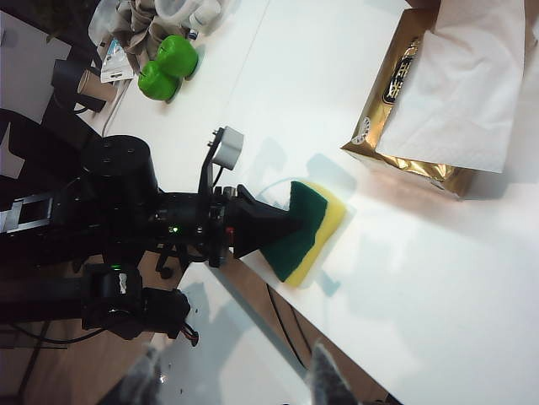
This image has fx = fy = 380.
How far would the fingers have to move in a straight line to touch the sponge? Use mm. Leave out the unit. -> 329
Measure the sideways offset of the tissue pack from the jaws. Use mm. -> 132 right
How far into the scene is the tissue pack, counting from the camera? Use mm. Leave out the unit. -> 280
